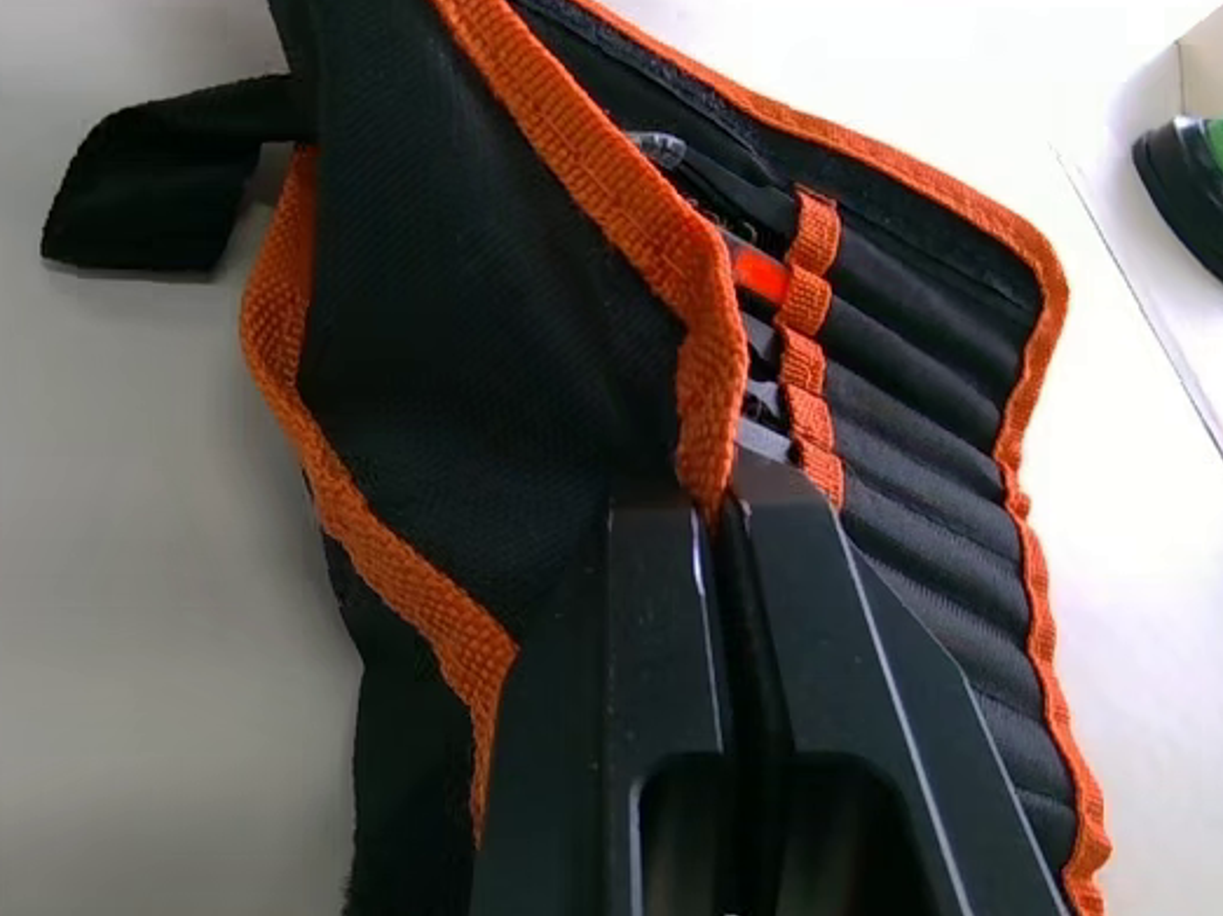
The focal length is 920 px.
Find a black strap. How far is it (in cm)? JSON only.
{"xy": [151, 190], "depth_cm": 12.6}
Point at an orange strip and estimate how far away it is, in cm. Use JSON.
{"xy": [1010, 230], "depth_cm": 20.4}
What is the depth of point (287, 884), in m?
0.096
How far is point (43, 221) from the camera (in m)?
0.121
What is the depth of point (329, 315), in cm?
11.9
